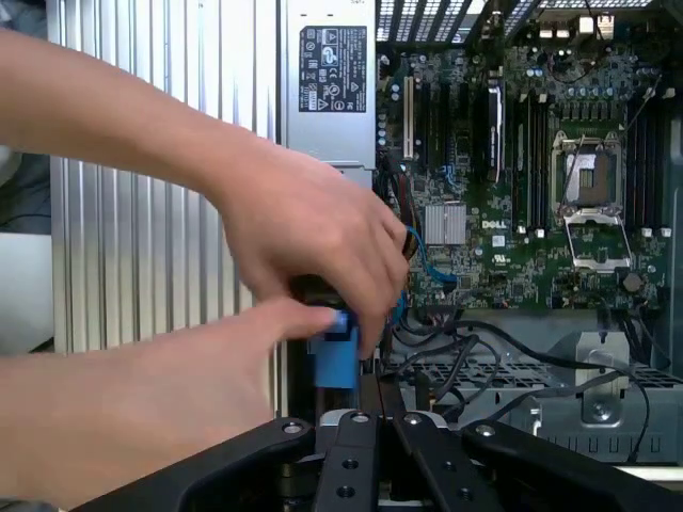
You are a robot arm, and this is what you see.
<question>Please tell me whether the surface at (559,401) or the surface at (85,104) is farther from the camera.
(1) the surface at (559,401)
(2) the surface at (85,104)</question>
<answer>1</answer>
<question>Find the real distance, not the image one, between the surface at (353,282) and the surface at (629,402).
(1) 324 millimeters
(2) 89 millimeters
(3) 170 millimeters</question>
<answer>1</answer>
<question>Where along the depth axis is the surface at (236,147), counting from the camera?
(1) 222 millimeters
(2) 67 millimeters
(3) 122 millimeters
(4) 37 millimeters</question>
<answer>1</answer>
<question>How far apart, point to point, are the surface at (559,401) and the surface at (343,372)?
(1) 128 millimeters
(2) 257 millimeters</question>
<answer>2</answer>
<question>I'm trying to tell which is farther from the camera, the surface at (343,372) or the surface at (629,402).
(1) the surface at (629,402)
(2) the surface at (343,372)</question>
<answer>1</answer>
